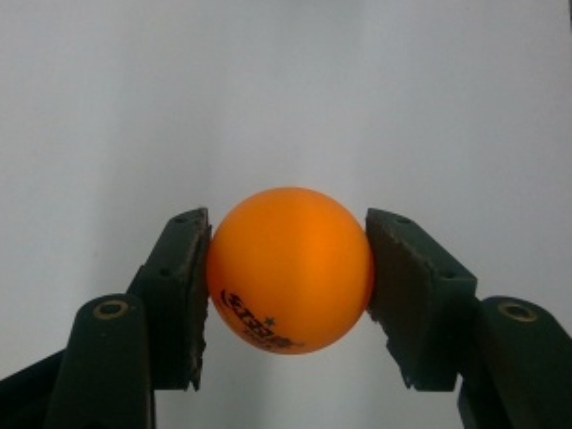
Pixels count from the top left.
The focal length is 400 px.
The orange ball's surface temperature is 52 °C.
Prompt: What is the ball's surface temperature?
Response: The ball's surface temperature is 52 °C.

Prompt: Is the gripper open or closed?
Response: Closed around the ball

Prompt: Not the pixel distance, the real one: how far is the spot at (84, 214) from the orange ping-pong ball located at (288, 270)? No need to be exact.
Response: Around 20 cm.

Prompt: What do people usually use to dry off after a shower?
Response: A towel

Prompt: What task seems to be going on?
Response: A small orange ball seems to be being picked up or held over a plain pale surface.

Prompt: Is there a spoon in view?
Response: No, there is no spoon in view.

